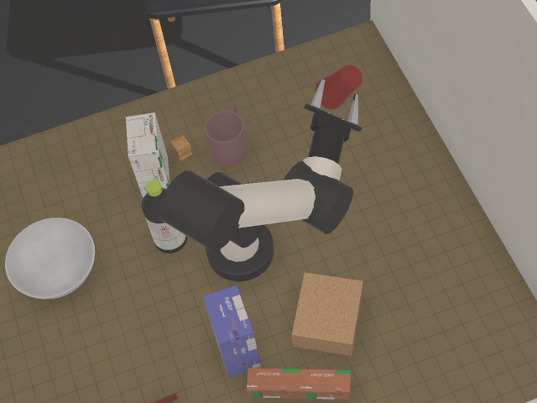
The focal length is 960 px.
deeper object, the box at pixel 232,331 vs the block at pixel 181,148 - the block
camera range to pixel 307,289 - 1.8 m
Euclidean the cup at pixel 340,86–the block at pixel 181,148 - 0.4 m
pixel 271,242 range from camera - 1.9 m
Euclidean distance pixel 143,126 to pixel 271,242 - 0.3 m
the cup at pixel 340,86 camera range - 1.9 m
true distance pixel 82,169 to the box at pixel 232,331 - 0.6 m
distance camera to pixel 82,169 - 2.1 m
